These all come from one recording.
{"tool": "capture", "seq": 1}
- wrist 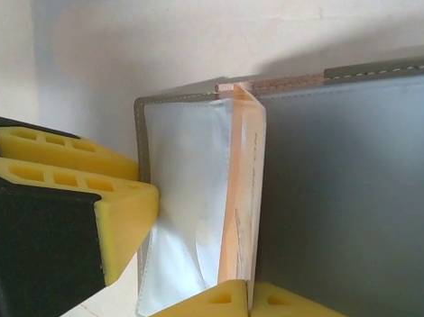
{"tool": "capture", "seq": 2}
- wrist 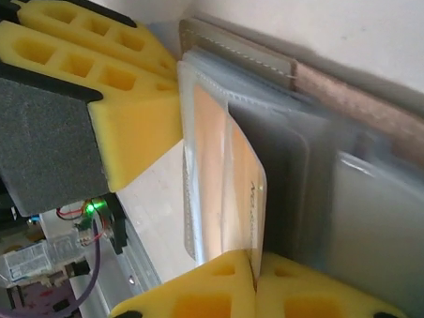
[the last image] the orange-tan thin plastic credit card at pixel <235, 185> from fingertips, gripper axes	left by 0.6 cm, up by 2.0 cm, forward by 0.9 cm
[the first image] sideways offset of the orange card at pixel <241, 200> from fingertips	left by 0.3 cm
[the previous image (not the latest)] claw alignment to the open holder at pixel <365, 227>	right by 3.1 cm, up by 1.6 cm
